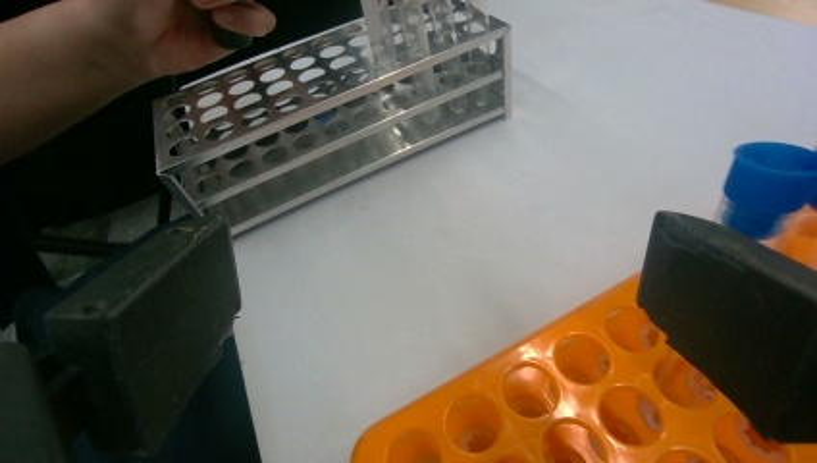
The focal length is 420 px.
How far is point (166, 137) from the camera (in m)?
0.266
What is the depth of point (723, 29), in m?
0.360
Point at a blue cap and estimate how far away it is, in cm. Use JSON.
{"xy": [769, 188], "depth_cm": 9.1}
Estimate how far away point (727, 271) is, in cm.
6.8
